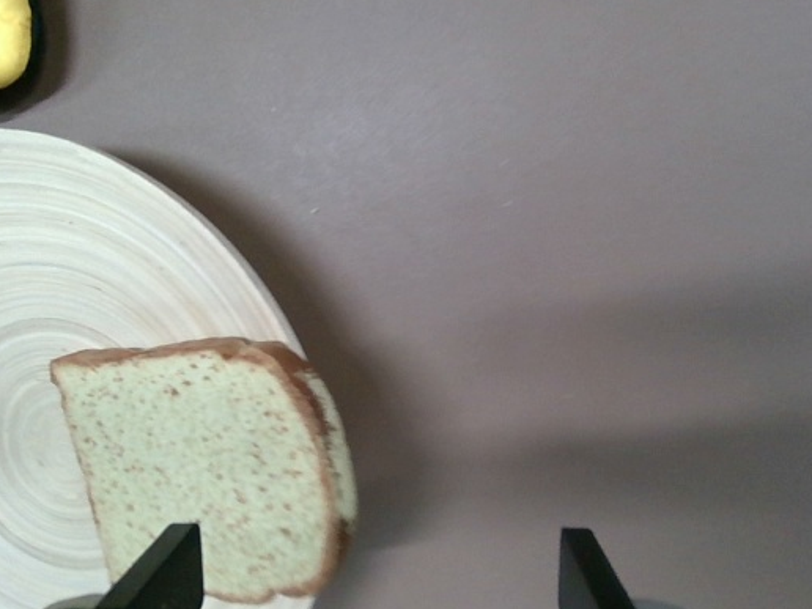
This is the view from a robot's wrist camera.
Question: What is the full left/right, up/down, forward/back move of the jaws toward the plate located at x=55, y=252 in centimetres? Round it. Leave out the unit. Count right and up and forward as positive.
Answer: -15, +8, +12

Question: Does the bread located at x=217, y=433 lie closer than 6 cm to the tips of the claw?
Answer: no

